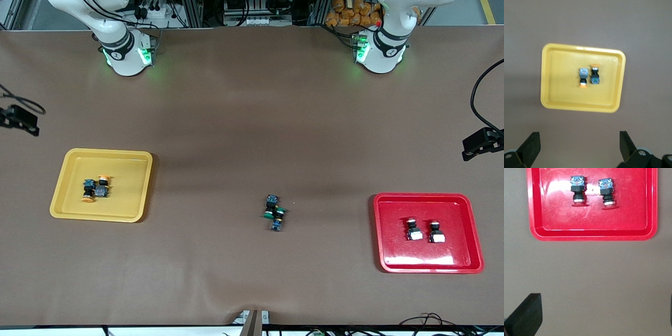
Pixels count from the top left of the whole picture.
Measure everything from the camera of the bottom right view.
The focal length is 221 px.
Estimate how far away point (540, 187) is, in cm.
59.1
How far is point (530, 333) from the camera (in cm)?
13.3
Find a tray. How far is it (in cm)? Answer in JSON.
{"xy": [550, 217], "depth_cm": 60.2}
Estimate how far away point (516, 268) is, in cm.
62.4
